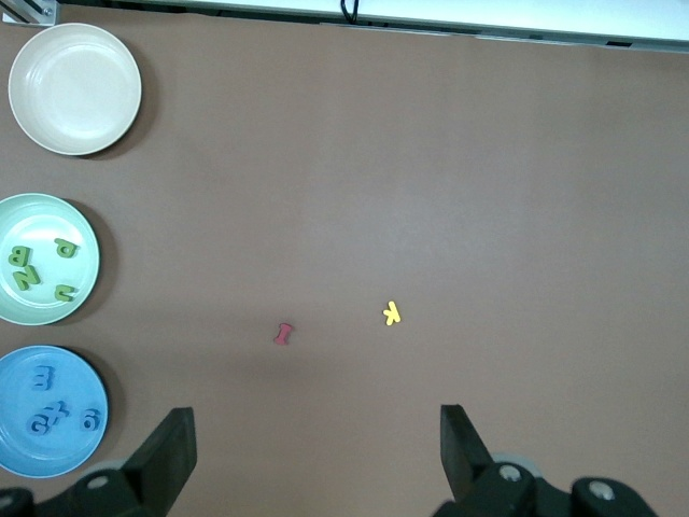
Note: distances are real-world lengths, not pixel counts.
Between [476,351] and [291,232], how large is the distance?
0.337m

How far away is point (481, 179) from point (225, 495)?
62.8 cm

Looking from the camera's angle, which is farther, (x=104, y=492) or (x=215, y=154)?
(x=215, y=154)

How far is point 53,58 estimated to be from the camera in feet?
2.104

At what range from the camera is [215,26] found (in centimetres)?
64.2

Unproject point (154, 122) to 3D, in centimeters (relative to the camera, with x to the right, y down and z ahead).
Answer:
(-29.8, -21.4, 64.2)

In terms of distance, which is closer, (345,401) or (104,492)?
(104,492)

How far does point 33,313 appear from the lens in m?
0.626

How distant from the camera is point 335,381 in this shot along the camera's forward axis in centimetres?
63.7

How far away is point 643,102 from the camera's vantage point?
0.637 m

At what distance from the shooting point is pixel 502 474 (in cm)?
10.3

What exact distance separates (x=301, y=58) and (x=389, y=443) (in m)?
0.607

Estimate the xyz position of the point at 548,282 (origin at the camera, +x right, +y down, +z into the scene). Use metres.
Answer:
(0.309, 0.035, 0.636)

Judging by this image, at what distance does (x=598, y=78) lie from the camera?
63.8cm

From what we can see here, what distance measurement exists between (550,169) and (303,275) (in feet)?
1.358

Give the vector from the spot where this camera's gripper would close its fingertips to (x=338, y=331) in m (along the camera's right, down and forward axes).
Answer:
(-0.002, 0.049, 0.474)

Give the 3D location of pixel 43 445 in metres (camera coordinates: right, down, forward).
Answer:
(-0.465, 0.284, 0.633)

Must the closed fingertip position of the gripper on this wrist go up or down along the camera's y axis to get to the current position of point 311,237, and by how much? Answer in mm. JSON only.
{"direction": "up", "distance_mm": 94}

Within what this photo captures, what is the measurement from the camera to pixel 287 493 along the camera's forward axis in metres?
0.638

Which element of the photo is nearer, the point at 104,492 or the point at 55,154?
the point at 104,492

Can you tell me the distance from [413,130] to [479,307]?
0.289 metres

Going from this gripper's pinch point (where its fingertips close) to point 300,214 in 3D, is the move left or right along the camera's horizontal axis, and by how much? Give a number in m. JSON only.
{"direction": "left", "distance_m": 0.060}

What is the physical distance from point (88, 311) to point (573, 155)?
0.787m

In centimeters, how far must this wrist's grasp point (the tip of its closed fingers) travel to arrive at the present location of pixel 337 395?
49.6

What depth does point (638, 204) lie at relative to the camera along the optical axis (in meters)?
0.636
